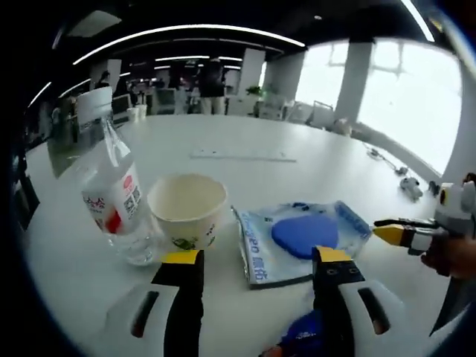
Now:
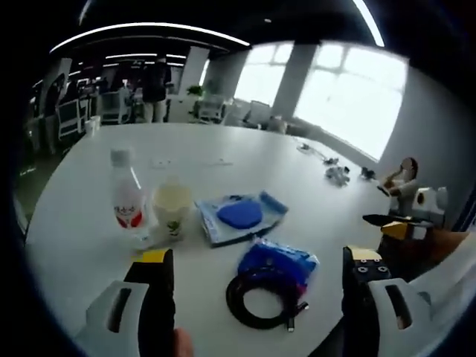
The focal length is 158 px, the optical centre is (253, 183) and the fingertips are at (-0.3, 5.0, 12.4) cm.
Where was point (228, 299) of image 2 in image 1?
out of view
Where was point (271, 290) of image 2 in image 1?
out of view
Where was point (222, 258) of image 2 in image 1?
[266, 305]
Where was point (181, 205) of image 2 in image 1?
[205, 213]
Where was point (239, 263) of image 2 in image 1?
[291, 325]
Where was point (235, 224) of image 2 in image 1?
[296, 250]
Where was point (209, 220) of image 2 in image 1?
[254, 241]
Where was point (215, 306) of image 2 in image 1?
out of view
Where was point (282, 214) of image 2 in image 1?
[364, 238]
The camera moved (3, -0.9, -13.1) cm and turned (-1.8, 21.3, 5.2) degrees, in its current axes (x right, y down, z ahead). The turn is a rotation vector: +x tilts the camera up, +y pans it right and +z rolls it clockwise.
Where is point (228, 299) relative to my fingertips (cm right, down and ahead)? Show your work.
In image 1: out of view, so can't triangulate
Estimated depth ≈ 18.7 cm
Right of the camera ≈ -3.7 cm
Down from the camera ≈ 17.3 cm
From the fingertips = (right, down, depth) - fingertips = (-3.7, 17.3, 18.7) - (-0.3, 5.0, 12.4) = (-3.4, 12.3, 6.3) cm
Is that point where the fingertips would close? no
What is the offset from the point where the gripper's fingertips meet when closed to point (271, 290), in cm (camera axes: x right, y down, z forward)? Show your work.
In image 1: out of view, so can't triangulate
Estimated depth ≈ 22.0 cm
Right of the camera ≈ 3.1 cm
Down from the camera ≈ 18.0 cm
From the fingertips = (right, down, depth) - fingertips = (3.1, 18.0, 22.0) - (-0.3, 5.0, 12.4) = (3.4, 13.0, 9.6) cm
Is that point where the fingertips would close? no
